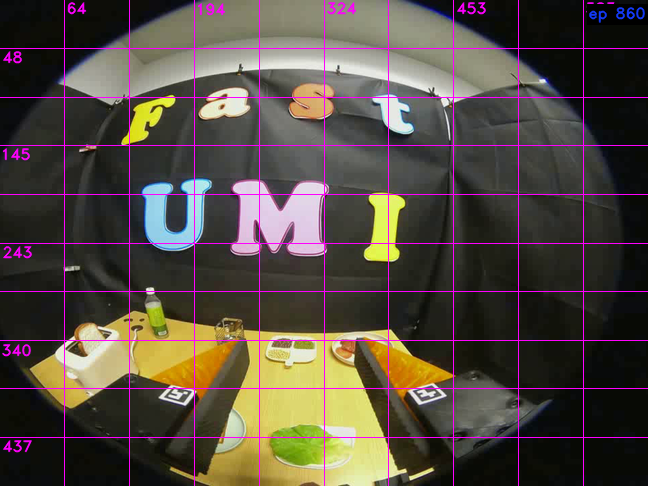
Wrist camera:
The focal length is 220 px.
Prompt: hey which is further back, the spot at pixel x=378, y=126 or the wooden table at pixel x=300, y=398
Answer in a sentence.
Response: Given the spot at pixel x=378, y=126 and the wooden table at pixel x=300, y=398, the farther one from the lens is the spot at pixel x=378, y=126.

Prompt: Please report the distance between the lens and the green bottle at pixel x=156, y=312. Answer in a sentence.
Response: The depth of the green bottle at pixel x=156, y=312 is 0.546 meters.

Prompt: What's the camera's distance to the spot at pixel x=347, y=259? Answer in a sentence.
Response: The spot at pixel x=347, y=259 sits 0.841 meters from the camera.

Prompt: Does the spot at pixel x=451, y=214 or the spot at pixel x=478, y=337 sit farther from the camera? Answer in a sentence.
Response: Depth comparison of the spot at pixel x=451, y=214 and the spot at pixel x=478, y=337: the farther is the spot at pixel x=451, y=214.

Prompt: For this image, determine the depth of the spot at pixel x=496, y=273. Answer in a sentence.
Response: From where the picture was taken, the spot at pixel x=496, y=273 is about 0.683 meters away.

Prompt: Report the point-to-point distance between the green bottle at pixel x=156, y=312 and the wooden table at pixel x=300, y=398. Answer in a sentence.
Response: The green bottle at pixel x=156, y=312 and the wooden table at pixel x=300, y=398 sit about 0.553 meters from each other.

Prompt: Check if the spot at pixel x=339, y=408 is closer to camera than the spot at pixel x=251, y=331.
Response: yes

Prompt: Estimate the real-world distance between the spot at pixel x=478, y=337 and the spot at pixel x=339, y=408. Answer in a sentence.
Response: The vector from the spot at pixel x=478, y=337 to the spot at pixel x=339, y=408 has a length of 0.694 meters.

